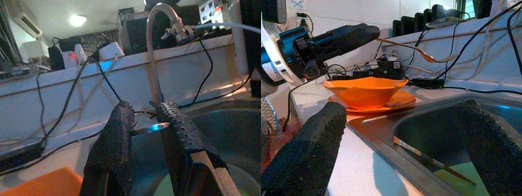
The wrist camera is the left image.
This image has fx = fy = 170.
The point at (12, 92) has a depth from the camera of 48.9cm.
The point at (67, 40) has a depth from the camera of 62.0cm.
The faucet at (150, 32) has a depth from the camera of 49.0cm.
